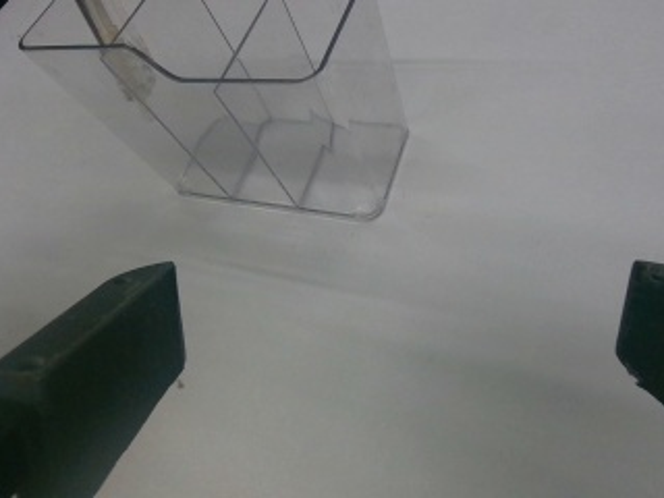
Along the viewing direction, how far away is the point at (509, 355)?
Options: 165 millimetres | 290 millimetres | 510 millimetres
165 millimetres
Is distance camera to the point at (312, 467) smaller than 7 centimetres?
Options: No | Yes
No
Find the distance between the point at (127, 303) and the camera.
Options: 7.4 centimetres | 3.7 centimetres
7.4 centimetres
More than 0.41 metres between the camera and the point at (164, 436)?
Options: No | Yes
No
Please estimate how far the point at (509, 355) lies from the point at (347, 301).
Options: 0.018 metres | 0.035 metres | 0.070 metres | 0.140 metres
0.070 metres
